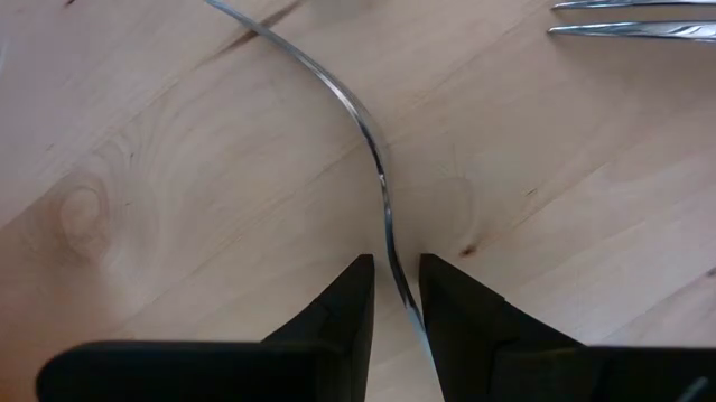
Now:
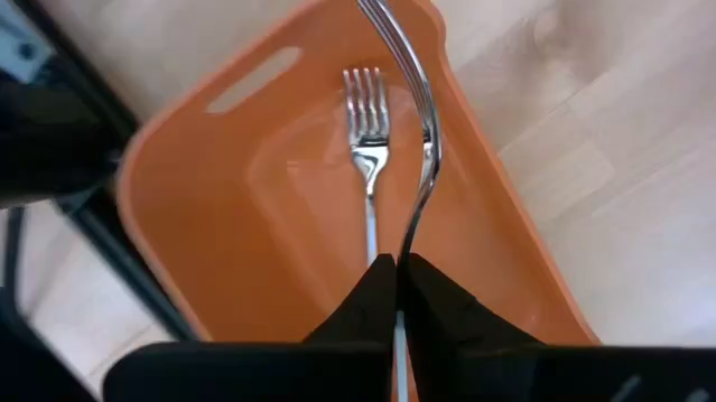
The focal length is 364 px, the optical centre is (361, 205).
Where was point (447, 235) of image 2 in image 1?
out of view
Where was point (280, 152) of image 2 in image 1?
out of view
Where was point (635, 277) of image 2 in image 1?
out of view
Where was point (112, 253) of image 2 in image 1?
out of view
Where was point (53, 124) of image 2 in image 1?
moved
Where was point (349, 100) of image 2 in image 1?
out of view
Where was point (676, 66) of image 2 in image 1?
[273, 286]
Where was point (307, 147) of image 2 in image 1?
out of view
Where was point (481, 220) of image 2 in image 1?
out of view
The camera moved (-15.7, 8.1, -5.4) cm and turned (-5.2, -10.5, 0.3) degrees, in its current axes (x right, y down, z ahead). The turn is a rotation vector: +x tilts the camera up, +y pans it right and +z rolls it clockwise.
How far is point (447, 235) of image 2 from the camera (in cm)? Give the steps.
Match in image 1: out of view, so can't triangulate
Estimated depth ≈ 20.9 cm
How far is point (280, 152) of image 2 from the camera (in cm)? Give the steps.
Match in image 1: out of view, so can't triangulate
Estimated depth ≈ 20.9 cm
